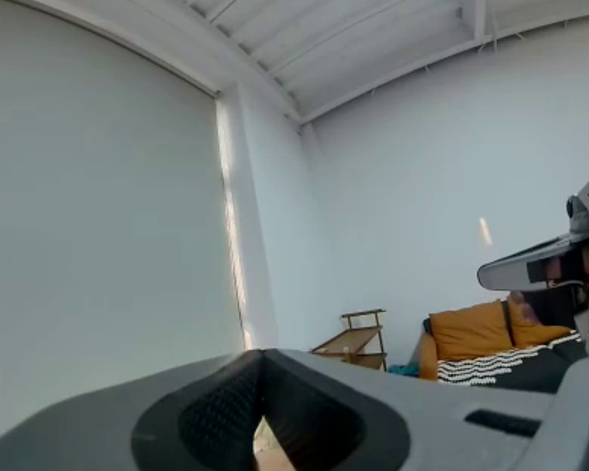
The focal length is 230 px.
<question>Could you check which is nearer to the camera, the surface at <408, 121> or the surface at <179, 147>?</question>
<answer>The surface at <179, 147>.</answer>
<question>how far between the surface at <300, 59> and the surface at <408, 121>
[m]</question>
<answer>Approx. 1.1 m.</answer>
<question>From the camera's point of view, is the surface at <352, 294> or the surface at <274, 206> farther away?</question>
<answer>The surface at <352, 294>.</answer>
